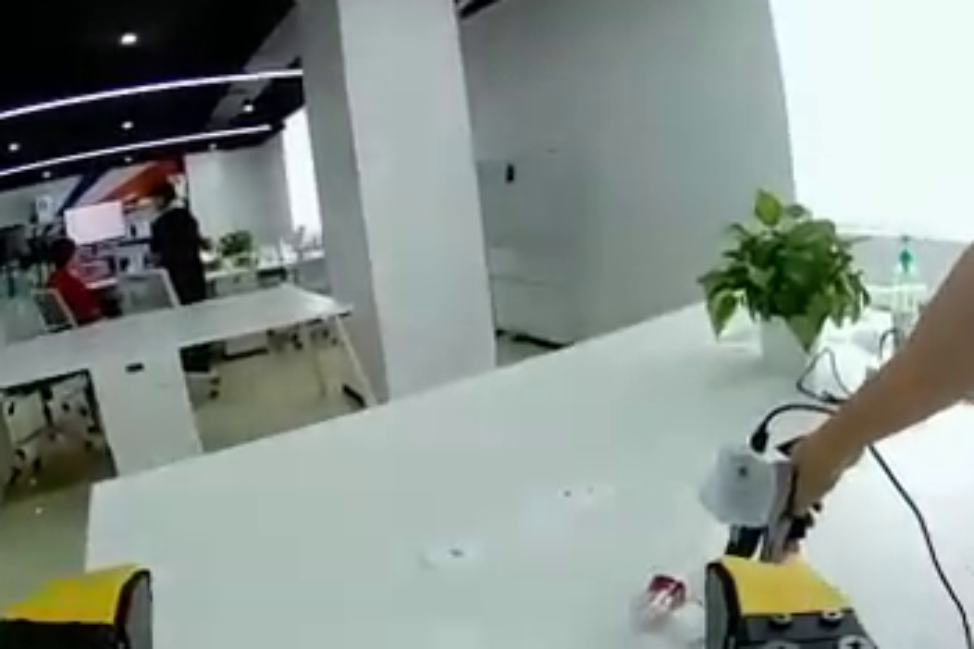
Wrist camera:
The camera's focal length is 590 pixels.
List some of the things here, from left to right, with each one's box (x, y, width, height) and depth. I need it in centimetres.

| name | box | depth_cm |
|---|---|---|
| gray office chair | [6, 288, 94, 197] | 374.2 |
| gray office chair | [114, 269, 64, 47] | 369.5 |
| small red object | [647, 574, 41, 36] | 50.9 |
| green potted plant | [699, 189, 170, 180] | 97.4 |
| clear plastic bottle | [891, 236, 36, 111] | 102.4 |

